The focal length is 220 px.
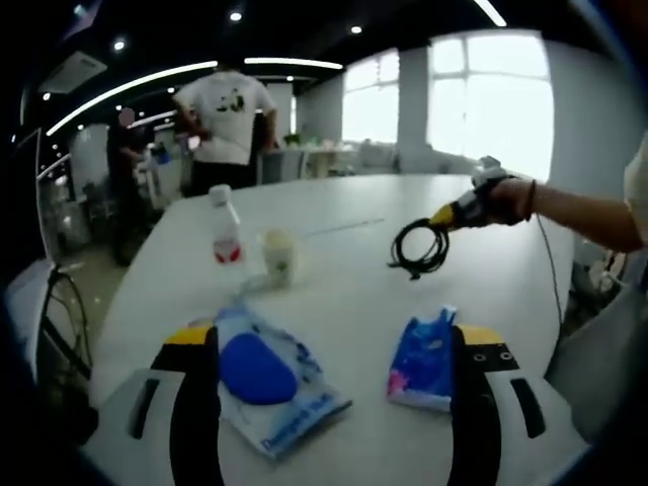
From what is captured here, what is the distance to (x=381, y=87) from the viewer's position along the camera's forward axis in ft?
9.80

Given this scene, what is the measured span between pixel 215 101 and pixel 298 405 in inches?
54.46

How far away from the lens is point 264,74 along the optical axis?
3.81 m

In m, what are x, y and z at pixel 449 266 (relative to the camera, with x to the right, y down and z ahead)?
(0.246, 0.063, 0.404)

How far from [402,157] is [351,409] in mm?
1545

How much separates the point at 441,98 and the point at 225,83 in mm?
2509

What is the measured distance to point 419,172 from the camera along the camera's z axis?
150.8 centimetres

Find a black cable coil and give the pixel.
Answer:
[419, 249]

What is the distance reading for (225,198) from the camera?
27.0cm

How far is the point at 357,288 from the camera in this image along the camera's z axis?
352mm

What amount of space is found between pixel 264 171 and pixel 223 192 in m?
1.29

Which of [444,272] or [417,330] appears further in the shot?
[444,272]

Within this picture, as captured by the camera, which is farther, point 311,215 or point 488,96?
point 488,96

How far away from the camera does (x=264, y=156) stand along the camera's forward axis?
1.38m

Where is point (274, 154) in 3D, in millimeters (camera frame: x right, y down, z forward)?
(-414, -595, 1431)

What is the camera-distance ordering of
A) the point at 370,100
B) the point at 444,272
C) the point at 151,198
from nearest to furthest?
1. the point at 444,272
2. the point at 151,198
3. the point at 370,100

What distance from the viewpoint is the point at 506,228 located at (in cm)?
61.0

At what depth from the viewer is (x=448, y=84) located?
1.91 m
